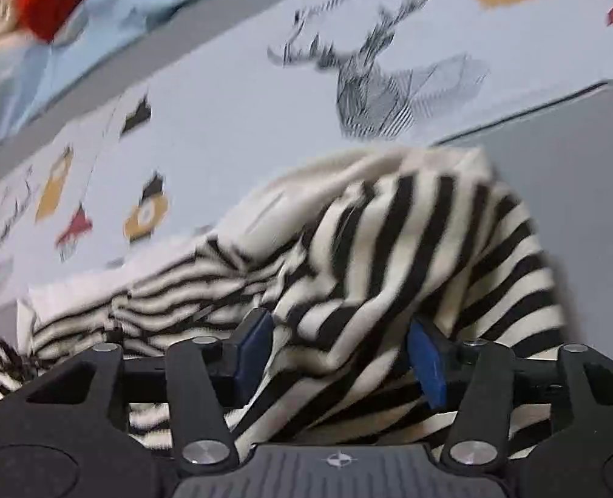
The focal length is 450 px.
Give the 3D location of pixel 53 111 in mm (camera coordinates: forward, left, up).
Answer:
(790, 518, 265)

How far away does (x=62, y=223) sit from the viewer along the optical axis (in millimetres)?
520

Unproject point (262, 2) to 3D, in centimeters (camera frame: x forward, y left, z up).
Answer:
(53.8, 6.3, 32.2)

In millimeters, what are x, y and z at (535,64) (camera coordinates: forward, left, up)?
(280, -164, 132)

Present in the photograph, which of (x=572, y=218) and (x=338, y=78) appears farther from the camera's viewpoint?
(x=338, y=78)

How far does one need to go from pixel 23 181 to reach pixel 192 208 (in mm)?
496

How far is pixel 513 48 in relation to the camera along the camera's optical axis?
0.975 ft

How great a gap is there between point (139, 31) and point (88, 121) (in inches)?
8.18

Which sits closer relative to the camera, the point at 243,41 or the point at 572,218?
the point at 572,218

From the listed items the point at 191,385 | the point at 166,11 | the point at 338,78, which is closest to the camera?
the point at 191,385

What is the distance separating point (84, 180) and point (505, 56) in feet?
1.667

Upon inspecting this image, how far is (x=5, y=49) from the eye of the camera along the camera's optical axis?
2.645ft

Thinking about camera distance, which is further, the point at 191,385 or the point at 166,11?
the point at 166,11

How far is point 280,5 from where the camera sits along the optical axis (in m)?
0.510

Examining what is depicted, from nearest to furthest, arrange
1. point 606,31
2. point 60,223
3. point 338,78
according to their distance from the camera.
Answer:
point 606,31 < point 338,78 < point 60,223

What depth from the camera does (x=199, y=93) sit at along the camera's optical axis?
49.2 cm

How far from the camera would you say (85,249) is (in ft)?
1.502

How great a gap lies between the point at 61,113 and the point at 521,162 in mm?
796

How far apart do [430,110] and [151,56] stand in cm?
51.2

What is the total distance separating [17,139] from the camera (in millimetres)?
846

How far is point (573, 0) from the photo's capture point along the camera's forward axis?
28.8cm

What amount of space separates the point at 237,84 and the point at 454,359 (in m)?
0.430

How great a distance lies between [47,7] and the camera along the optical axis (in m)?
0.743
